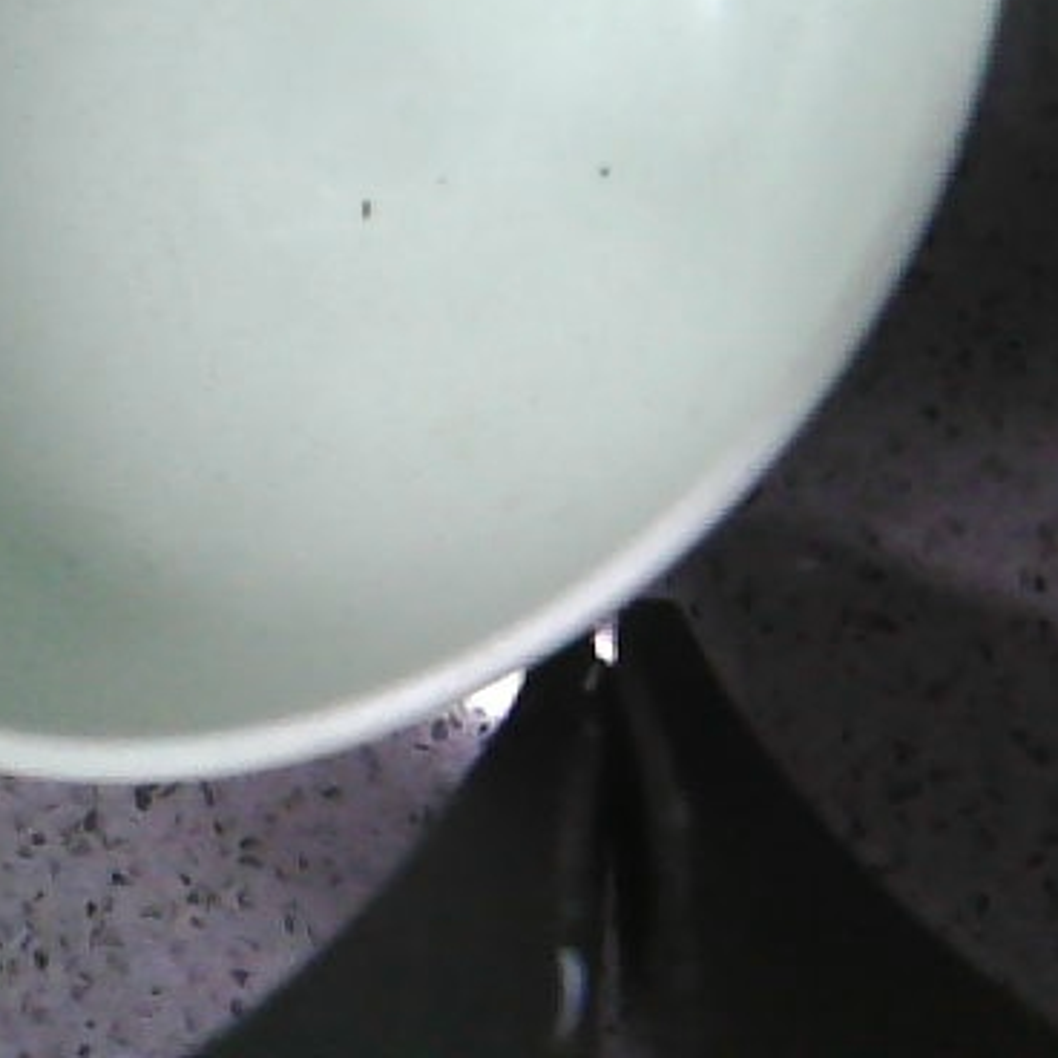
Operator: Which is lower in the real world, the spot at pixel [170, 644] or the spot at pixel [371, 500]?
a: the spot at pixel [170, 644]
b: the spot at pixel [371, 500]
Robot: b
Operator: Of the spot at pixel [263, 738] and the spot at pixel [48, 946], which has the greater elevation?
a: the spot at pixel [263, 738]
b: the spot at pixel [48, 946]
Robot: a
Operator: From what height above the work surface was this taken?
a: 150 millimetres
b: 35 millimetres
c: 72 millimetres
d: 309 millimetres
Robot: a
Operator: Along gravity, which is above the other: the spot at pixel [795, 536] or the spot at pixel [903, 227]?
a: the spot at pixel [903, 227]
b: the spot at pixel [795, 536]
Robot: a
